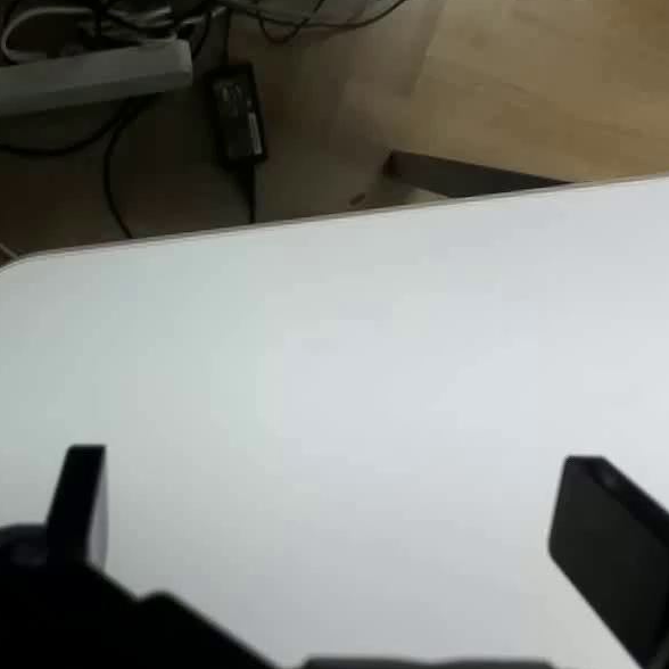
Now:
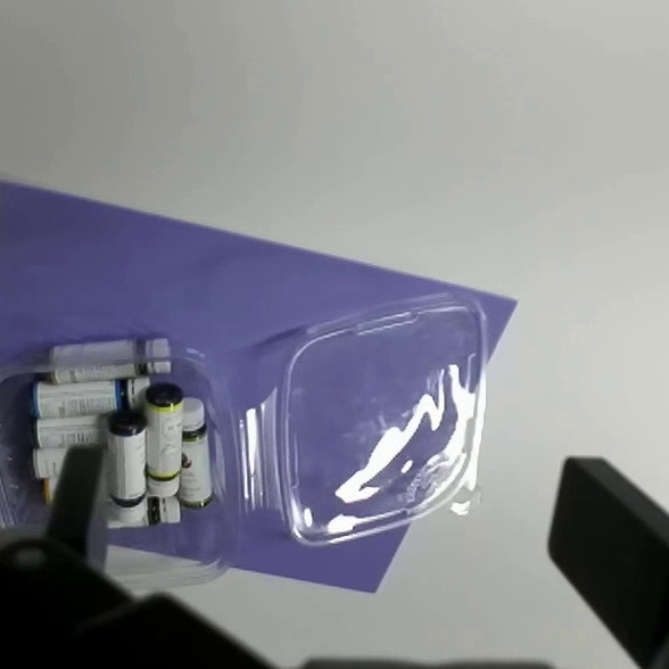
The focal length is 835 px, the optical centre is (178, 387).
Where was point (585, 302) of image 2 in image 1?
out of view
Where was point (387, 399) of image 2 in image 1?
out of view
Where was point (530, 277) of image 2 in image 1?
hidden
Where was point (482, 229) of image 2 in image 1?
hidden
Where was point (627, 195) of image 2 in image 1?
[249, 592]
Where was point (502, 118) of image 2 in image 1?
[131, 547]
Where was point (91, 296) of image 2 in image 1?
out of view
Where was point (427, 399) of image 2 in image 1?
out of view
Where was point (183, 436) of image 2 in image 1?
out of view
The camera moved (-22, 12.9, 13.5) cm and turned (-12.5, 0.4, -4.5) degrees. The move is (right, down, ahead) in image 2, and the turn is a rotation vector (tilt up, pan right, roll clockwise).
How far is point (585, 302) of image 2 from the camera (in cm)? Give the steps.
Match in image 1: out of view, so can't triangulate
Estimated depth ≈ 51.9 cm
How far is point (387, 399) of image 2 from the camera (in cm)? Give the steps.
Match in image 1: out of view, so can't triangulate
Estimated depth ≈ 55.7 cm
